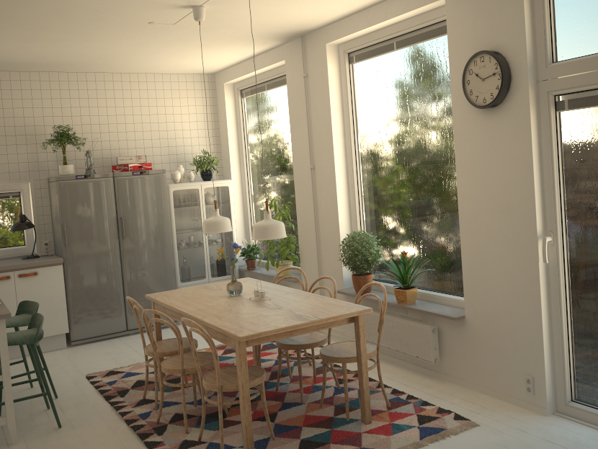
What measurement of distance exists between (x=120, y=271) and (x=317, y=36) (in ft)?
10.6

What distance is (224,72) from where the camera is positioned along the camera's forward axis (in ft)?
25.1

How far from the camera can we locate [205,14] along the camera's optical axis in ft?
16.1

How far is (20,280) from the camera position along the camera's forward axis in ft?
21.0

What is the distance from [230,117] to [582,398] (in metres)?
5.21

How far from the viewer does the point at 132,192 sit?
6.93 metres

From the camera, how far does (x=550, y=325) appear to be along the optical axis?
3.96 metres

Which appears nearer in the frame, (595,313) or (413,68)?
(595,313)

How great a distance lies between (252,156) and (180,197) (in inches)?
39.3

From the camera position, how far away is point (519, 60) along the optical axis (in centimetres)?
384

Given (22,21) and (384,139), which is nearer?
(22,21)

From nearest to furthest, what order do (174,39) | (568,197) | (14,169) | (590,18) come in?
(590,18) → (568,197) → (174,39) → (14,169)

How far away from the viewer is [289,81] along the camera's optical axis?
631cm

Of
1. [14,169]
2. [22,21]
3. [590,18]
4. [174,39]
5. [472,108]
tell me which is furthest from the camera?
[14,169]

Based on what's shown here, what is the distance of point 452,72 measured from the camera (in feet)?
14.2

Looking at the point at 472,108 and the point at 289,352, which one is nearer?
the point at 472,108

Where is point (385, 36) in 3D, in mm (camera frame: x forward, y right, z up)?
(5159, 705, 1541)

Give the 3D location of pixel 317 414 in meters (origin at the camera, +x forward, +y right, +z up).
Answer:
(4.32, 0.12, -1.27)

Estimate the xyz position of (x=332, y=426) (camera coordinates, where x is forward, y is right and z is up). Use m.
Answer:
(4.10, 0.21, -1.28)

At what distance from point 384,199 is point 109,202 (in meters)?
3.05

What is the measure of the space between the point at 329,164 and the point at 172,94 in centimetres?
273

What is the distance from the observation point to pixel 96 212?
6752mm

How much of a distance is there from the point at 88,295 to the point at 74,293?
137 mm
